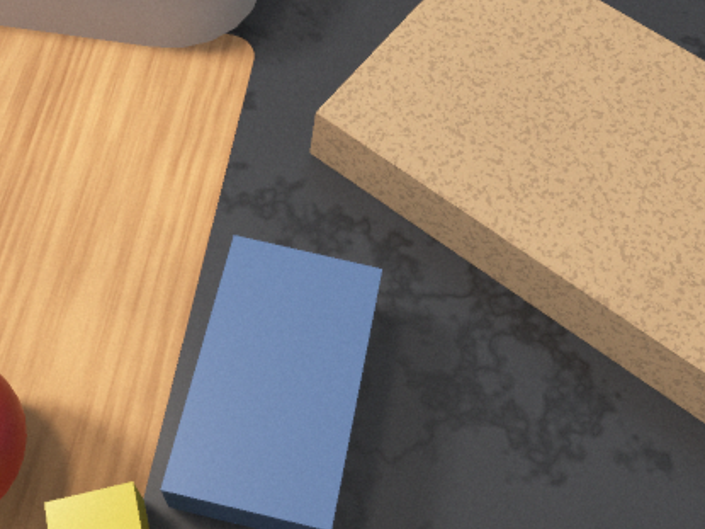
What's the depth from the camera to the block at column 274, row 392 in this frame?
About 18.2 cm.

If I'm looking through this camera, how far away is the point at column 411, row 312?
About 22.1 cm.

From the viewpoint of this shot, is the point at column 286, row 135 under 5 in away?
No.

